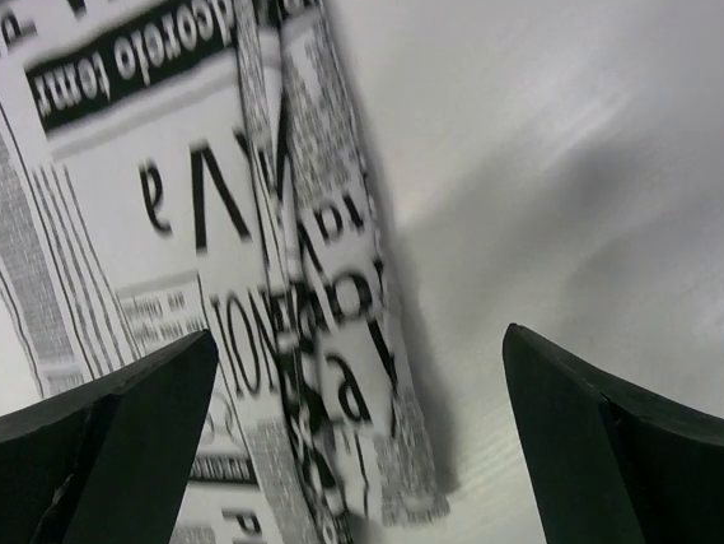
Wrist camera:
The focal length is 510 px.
In this picture, how far from the camera is point 216,222?
Answer: 8.0 inches
How far off is point 117,65 from whoever took this picture?
Answer: 8.2 inches
How far is point 384,498 from me, looking through this camera?
Answer: 8.1 inches
Depth estimate for point 557,107, please.
Answer: 6.6 inches
